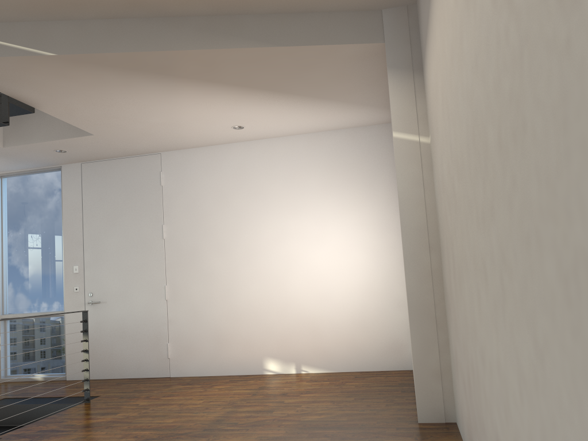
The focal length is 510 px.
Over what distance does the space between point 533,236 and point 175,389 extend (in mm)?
3909

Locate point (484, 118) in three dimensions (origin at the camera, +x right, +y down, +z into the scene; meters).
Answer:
(0.44, -0.27, 1.18)

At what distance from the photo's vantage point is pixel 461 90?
1.49m

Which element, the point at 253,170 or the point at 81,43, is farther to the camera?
the point at 253,170

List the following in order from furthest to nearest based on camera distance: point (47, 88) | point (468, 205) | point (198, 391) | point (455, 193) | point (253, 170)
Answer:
point (253, 170), point (198, 391), point (47, 88), point (455, 193), point (468, 205)

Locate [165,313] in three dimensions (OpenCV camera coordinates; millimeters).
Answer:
(-1241, 768, 4921)

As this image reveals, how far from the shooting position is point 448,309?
267 centimetres

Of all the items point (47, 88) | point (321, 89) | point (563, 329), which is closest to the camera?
point (563, 329)

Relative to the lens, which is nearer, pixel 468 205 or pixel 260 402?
pixel 468 205

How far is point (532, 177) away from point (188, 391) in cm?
379

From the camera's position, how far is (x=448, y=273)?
8.15 ft

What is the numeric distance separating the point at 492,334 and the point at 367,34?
88.3 inches

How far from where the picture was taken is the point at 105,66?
3.10 m

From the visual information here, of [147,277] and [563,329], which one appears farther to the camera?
[147,277]

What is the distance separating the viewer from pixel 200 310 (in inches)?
191

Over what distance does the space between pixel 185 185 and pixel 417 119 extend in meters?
2.72

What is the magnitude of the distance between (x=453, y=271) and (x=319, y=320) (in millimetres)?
2531

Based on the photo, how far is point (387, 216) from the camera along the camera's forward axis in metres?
4.55

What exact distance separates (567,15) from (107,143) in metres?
4.59

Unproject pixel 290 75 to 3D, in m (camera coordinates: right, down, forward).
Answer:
(-0.03, -1.06, 3.41)

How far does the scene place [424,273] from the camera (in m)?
2.87

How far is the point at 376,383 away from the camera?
3948 millimetres

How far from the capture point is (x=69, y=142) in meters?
4.56
